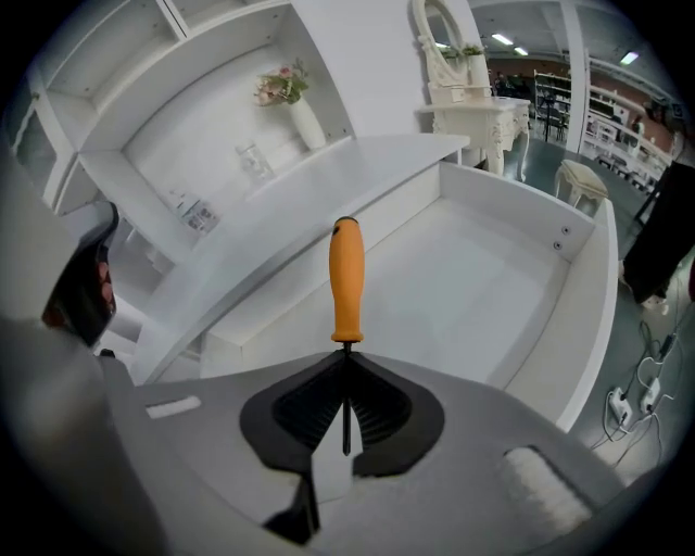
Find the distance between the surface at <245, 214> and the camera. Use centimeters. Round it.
Roughly 34 cm
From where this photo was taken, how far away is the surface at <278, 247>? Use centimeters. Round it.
Roughly 17 cm
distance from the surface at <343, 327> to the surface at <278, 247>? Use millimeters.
Roughly 117 mm
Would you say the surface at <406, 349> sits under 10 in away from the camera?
Yes
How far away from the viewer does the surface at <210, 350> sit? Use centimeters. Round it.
Roughly 19 cm
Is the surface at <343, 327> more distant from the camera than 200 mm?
No
